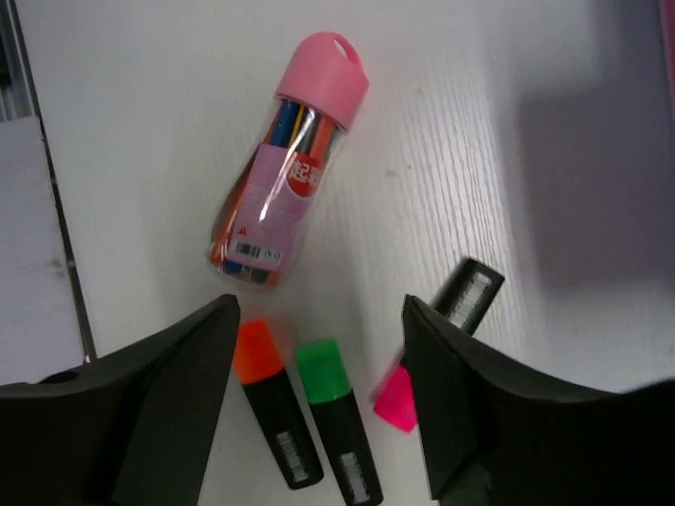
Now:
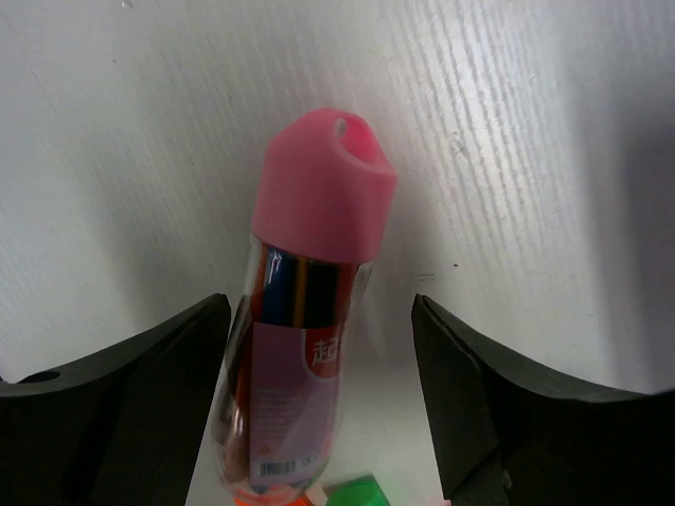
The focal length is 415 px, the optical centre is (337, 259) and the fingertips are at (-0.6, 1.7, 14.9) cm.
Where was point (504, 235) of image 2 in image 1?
[443, 150]
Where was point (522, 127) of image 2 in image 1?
[457, 80]
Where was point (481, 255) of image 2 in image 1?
[427, 162]
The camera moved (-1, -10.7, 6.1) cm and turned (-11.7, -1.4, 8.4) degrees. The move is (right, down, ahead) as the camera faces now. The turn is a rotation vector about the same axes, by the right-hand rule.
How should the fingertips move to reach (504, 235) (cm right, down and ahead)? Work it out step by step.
Same point in image 1: (443, 150)
Lens distortion: small
Without the rotation = (443, 150) rotated by (11.7, 1.4, -8.4) degrees = (438, 35)
Parallax in y = 35 - 235 = -200 px
Pixels from centre = 35 - 259 = -224 px
Depth = (focal length × move down - pixels from centre × move ahead) / parallax = (415 × (-10.7) - (-224) × 6.1) / (-200) = (-4440.5 - (-1366.4)) / (-200) = -3074.1 / (-200) = 15.4 cm
Right of the camera = (x - centre x) × depth / focal length = (504 - 337) × 15.4 / 415 = 6.2 cm
Down from the camera = (y - centre y) × depth / focal length = (235 - 259) × 15.4 / 415 = -0.9 cm
Offset = (right, down, depth) - fingertips = (6.2, -0.9, 15.4) - (-0.6, 1.7, 14.9) = (6.8, -2.6, 0.5) cm
Between the fingers? no
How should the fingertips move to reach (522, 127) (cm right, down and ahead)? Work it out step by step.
Same point in image 1: (457, 80)
Lens distortion: small
Without the rotation = (457, 80) rotated by (11.7, 1.4, -8.4) degrees = (446, -53)
Parallax in y = -53 - 127 = -180 px
Pixels from centre = -53 - 259 = -312 px
Depth = (focal length × move down - pixels from centre × move ahead) / parallax = (415 × (-10.7) - (-312) × 6.1) / (-180) = (-4440.5 - (-1903.2)) / (-180) = -2537.3 / (-180) = 14.1 cm
Right of the camera = (x - centre x) × depth / focal length = (522 - 337) × 14.1 / 415 = 6.3 cm
Down from the camera = (y - centre y) × depth / focal length = (127 - 259) × 14.1 / 415 = -4.5 cm
Offset = (right, down, depth) - fingertips = (6.3, -4.5, 14.1) - (-0.6, 1.7, 14.9) = (6.9, -6.2, -0.8) cm
Between the fingers? no
